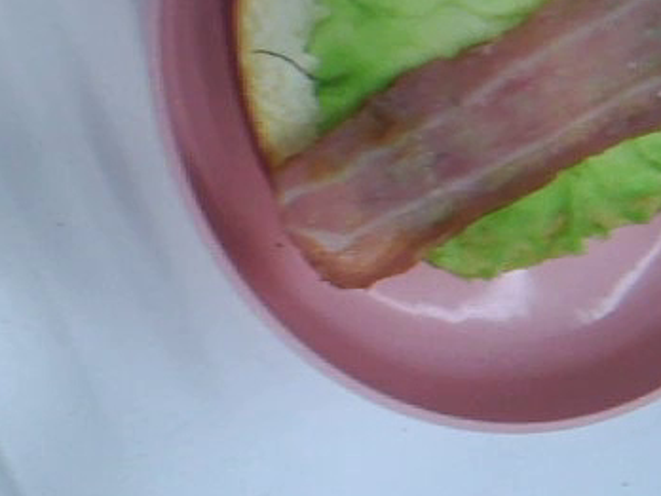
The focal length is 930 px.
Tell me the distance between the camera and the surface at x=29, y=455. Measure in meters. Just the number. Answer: 0.271
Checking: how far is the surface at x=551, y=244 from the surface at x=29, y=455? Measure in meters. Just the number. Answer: 0.161
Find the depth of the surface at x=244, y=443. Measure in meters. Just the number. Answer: 0.285
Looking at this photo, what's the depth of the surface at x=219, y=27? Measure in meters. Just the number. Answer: 0.252
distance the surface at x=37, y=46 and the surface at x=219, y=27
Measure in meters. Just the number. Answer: 0.050
